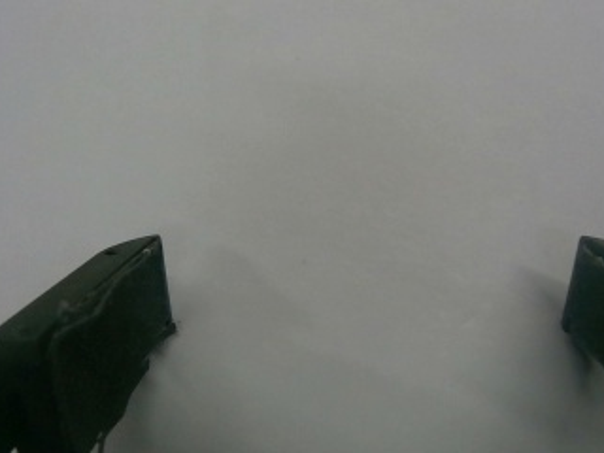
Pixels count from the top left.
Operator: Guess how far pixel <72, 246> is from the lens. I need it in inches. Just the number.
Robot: 4.3
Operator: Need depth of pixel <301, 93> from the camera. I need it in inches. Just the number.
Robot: 5.0
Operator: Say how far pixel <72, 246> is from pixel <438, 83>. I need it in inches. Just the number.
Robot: 4.6
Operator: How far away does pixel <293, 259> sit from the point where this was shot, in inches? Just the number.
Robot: 4.1
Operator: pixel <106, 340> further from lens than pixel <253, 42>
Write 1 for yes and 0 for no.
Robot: 0
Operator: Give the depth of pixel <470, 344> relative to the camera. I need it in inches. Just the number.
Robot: 3.7
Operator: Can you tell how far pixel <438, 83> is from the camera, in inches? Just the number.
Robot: 5.0
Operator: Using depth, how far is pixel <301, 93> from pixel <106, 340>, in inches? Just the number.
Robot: 3.6
